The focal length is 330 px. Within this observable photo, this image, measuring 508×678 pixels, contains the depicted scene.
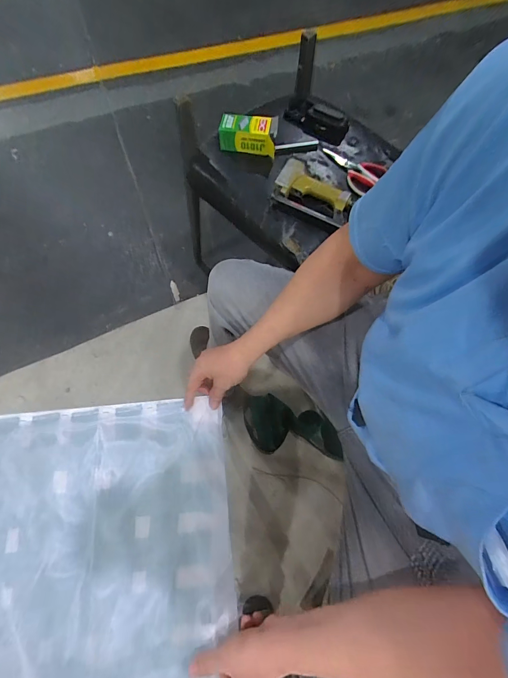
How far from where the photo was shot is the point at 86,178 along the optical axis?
4.354 ft

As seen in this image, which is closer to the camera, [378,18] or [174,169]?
[174,169]

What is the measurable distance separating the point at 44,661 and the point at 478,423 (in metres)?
0.65

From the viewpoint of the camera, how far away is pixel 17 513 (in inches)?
21.57

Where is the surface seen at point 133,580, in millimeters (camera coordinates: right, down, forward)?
(-183, 369, 504)

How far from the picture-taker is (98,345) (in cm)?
109.7

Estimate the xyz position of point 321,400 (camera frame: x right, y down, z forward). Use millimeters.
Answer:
(116, 106, 568)

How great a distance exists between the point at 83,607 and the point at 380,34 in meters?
2.44

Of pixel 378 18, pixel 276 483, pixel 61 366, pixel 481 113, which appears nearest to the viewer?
pixel 481 113

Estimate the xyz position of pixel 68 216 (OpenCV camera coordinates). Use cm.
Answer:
(-73.1, -48.3, 130.0)

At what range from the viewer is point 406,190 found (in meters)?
0.32

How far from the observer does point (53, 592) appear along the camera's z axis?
1.664 ft

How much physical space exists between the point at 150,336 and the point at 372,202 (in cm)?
89.6

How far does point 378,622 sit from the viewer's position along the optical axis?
0.35 m

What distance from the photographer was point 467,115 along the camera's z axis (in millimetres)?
231

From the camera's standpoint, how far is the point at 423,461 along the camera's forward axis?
32.0cm

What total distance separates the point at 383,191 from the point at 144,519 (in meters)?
0.59

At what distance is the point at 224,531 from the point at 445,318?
46.9 cm

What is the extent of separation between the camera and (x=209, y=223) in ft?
4.02

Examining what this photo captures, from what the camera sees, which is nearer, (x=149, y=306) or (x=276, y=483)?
(x=276, y=483)

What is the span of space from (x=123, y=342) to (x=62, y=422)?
52.8 centimetres

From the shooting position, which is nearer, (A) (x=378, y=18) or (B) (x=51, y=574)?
(B) (x=51, y=574)

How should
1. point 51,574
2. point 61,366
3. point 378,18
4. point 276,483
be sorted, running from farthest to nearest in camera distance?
1. point 378,18
2. point 61,366
3. point 276,483
4. point 51,574
